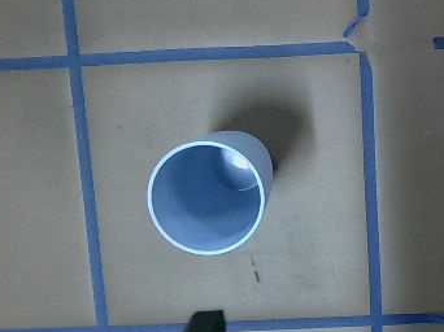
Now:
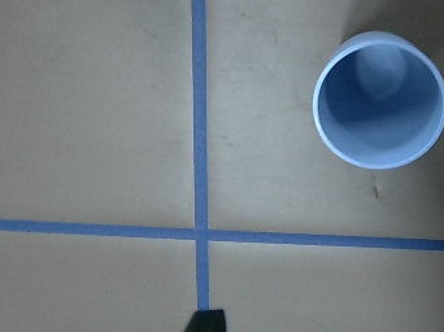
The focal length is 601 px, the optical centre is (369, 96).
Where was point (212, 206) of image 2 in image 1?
[110, 304]
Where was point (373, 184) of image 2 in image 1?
[253, 269]
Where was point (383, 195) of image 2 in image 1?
[264, 278]
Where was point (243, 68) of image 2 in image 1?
[124, 173]
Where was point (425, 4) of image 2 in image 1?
[276, 101]
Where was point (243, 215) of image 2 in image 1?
[139, 309]
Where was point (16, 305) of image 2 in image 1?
out of view
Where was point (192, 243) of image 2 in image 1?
out of view
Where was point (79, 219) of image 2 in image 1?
out of view
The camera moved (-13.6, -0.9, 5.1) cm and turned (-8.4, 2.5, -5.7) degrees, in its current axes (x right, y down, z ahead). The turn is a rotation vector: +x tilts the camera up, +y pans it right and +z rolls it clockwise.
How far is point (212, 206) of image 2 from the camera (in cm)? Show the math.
Match in image 1: (110, 304)
Lens distortion: small
With the camera's turn undone = (110, 304) rotated by (8.4, -2.5, 5.7) degrees = (73, 186)
Parallax in x = 73 - 212 = -139 px
Pixels from centre = 73 - 369 = -296 px
Depth = (focal length · move right - pixels from centre · move ahead) / parallax = (601 · (-13.6) - (-296) · 5.1) / (-139) = (-8173.6 - (-1509.6)) / (-139) = -6664 / (-139) = 47.9 cm
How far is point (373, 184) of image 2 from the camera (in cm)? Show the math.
Match in image 1: (253, 269)
Lens distortion: small
With the camera's turn undone = (253, 269) rotated by (8.4, -2.5, 5.7) degrees = (217, 165)
Parallax in x = 217 - 373 = -156 px
Pixels from centre = 217 - 369 = -152 px
Depth = (focal length · move right - pixels from centre · move ahead) / parallax = (601 · (-13.6) - (-152) · 5.1) / (-156) = (-8173.6 - (-775.2)) / (-156) = -7398.4 / (-156) = 47.4 cm
